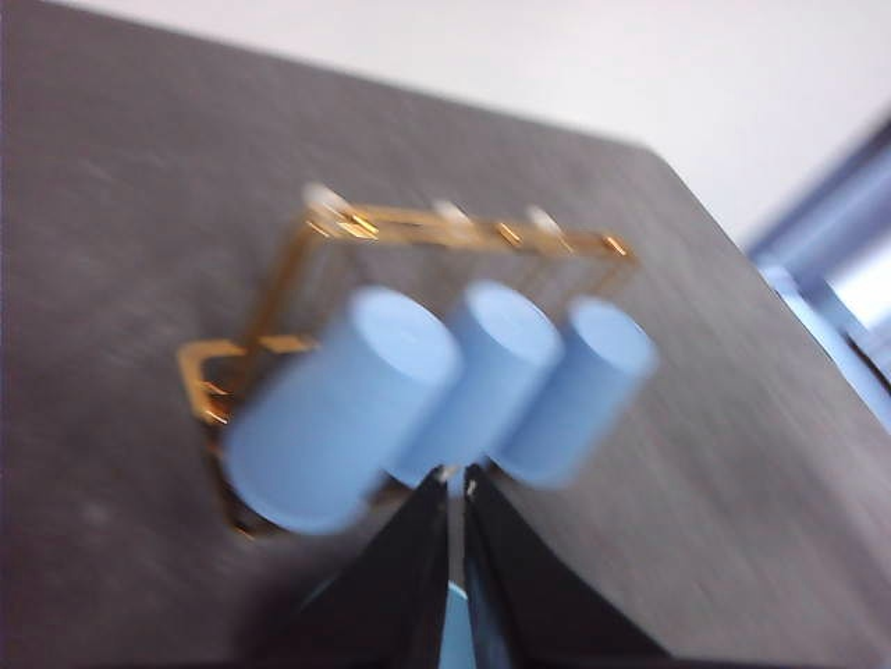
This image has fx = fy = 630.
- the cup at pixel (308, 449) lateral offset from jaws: left 6.9 centimetres
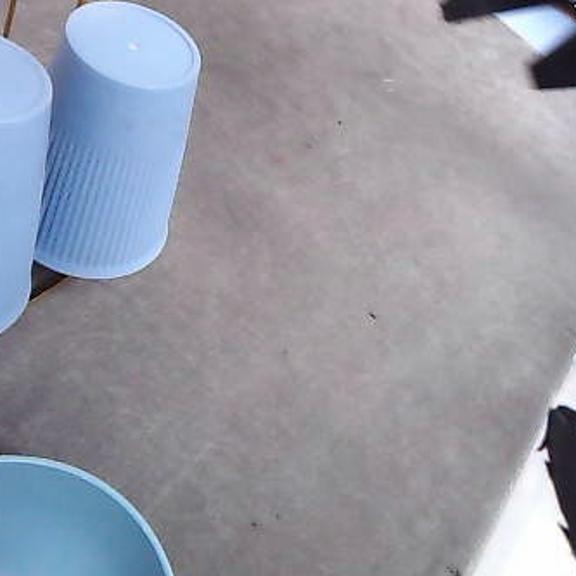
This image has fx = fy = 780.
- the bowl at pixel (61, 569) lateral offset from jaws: left 7.9 centimetres
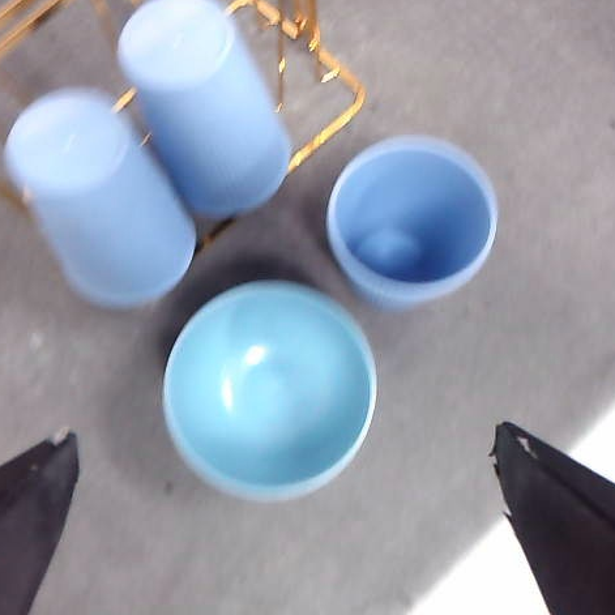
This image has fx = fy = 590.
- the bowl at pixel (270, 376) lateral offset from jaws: left 1.2 centimetres
